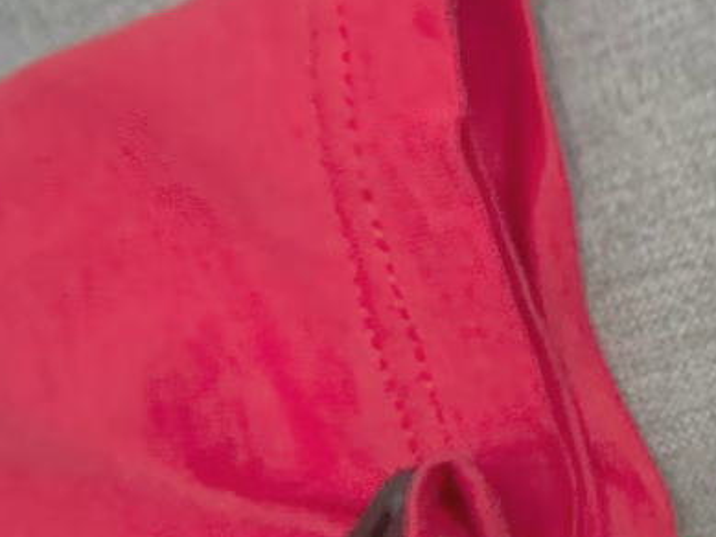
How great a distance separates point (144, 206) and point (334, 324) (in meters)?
0.030

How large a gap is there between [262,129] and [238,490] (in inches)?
1.74

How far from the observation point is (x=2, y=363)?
134 mm

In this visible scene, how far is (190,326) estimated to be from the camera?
12.1cm

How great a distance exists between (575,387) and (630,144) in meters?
0.027

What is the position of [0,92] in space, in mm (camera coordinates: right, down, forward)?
(-44, -22, 134)

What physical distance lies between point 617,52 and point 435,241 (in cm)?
2.9

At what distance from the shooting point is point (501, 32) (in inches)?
4.05

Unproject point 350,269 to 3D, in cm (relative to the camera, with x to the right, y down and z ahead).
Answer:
(-0.1, 0.0, 10.5)

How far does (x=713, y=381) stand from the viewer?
0.092 meters

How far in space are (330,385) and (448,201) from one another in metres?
0.027

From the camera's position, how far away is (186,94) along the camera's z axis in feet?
0.378

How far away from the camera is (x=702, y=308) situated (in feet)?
0.306

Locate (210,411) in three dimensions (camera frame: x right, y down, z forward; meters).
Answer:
(-0.018, 0.018, 0.120)

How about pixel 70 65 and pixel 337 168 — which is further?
pixel 70 65

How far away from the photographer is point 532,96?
10.1cm

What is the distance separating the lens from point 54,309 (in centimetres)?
13.0

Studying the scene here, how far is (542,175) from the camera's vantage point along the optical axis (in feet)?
0.329

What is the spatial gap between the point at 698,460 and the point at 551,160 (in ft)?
0.121
